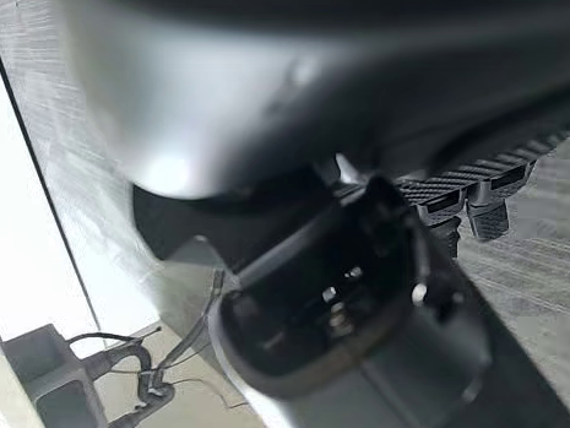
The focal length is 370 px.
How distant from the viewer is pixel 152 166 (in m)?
0.07

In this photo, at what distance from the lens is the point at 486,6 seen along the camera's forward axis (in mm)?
54

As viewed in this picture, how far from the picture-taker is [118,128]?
0.228ft

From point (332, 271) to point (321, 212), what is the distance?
0.01 metres

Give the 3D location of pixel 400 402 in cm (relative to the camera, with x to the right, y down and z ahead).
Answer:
(1.9, 3.1, 5.8)

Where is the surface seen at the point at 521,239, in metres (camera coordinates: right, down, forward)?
(0.383, 0.041, 0.563)

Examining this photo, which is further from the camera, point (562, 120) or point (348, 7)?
point (562, 120)

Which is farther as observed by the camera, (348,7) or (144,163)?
(144,163)

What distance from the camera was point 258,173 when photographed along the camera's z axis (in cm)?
6.6

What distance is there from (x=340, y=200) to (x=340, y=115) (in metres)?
0.01

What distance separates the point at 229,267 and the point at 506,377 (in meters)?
0.05

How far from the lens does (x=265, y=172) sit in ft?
0.22

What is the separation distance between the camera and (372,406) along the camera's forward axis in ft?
0.19

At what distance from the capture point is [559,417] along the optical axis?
2.46 inches

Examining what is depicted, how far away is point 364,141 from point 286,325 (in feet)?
0.12

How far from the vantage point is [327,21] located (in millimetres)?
52

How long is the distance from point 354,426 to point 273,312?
0.079 feet

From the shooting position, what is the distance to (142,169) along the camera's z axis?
0.07m

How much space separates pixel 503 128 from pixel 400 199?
0.093ft

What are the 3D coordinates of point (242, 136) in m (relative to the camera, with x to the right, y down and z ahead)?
(-0.007, -0.012, 0.061)
